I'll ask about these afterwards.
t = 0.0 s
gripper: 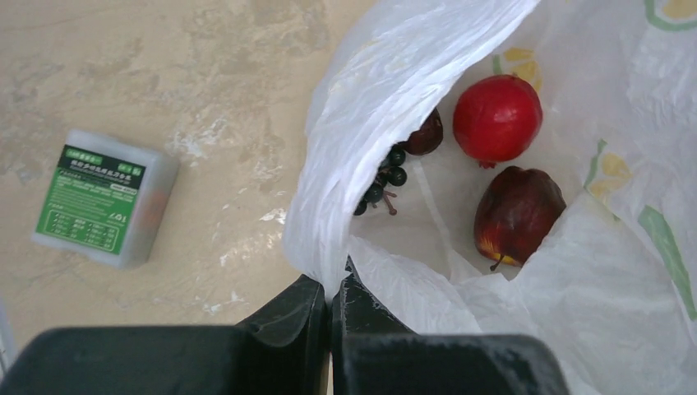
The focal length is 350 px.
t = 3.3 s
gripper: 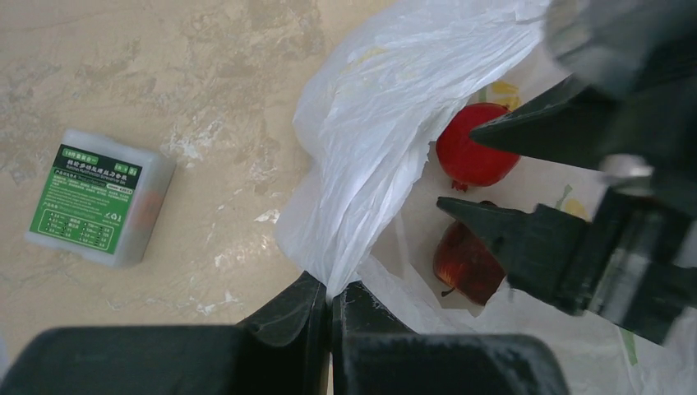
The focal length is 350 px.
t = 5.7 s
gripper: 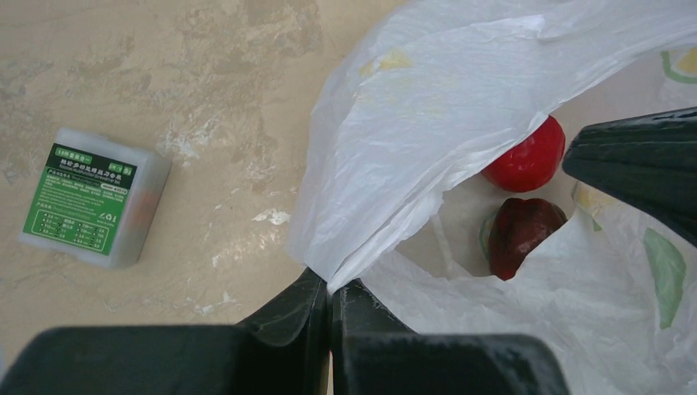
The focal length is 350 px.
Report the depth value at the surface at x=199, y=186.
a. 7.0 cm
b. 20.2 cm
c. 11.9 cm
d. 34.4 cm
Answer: d. 34.4 cm
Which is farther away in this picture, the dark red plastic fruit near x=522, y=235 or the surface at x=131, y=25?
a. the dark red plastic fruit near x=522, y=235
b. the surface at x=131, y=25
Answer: b. the surface at x=131, y=25
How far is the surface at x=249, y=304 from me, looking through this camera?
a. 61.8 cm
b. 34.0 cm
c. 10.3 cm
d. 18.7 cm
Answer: b. 34.0 cm
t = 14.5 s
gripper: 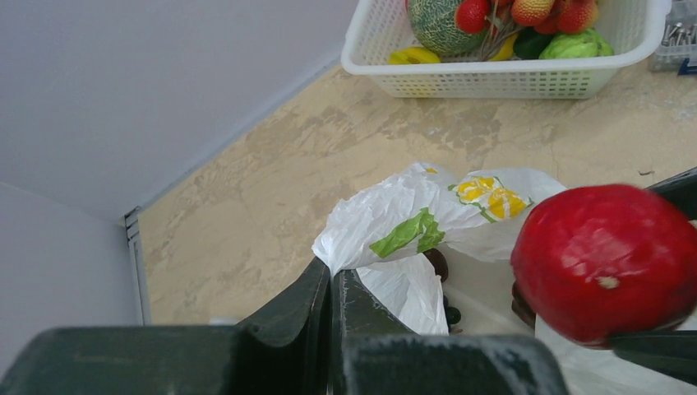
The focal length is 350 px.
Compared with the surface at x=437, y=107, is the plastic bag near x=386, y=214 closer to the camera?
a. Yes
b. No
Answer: a. Yes
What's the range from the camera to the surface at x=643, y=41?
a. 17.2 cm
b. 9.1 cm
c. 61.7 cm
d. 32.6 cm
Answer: d. 32.6 cm
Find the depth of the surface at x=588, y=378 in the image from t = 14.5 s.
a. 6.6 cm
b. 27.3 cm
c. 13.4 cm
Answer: b. 27.3 cm
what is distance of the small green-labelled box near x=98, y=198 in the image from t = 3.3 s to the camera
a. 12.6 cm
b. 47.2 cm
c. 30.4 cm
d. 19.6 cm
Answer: c. 30.4 cm
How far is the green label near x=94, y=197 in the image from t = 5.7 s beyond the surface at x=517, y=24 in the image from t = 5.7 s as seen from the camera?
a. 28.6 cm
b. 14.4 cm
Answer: b. 14.4 cm
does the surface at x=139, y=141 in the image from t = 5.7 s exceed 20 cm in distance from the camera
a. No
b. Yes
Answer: b. Yes
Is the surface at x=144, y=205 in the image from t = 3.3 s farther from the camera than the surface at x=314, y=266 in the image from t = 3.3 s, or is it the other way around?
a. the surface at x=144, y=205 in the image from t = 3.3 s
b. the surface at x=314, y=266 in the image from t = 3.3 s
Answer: a. the surface at x=144, y=205 in the image from t = 3.3 s
